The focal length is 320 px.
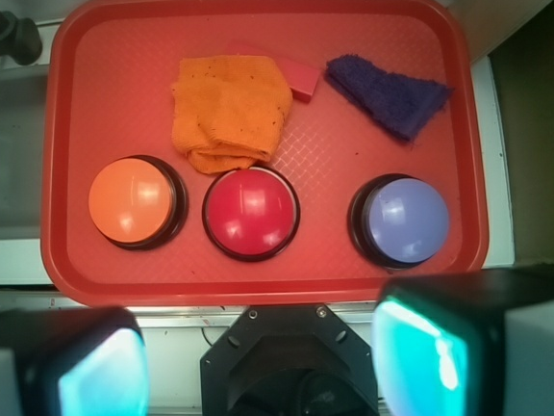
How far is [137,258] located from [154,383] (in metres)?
0.119

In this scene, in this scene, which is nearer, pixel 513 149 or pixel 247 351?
pixel 247 351

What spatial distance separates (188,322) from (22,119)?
0.269m

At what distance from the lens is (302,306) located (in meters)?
0.284

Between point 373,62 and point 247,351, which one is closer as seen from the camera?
point 247,351

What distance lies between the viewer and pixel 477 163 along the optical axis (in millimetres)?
303

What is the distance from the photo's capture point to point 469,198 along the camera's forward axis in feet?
1.002

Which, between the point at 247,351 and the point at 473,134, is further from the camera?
the point at 473,134

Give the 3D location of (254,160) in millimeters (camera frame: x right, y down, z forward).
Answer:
(-20, -42, 277)

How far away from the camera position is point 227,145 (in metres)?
0.270

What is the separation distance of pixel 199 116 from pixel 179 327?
0.196 metres

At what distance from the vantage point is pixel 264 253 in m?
0.284

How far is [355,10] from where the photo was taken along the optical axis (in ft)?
1.069

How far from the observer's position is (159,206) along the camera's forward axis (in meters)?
0.268

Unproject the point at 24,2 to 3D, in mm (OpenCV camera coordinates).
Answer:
(-273, -225, 301)

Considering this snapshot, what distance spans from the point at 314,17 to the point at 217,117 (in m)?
0.160

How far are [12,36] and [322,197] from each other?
348 mm

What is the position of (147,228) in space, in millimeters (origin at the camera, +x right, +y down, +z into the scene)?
(-111, 18, 266)

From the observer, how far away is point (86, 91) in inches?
12.02

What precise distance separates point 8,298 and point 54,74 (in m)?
0.229

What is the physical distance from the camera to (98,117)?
0.303 m
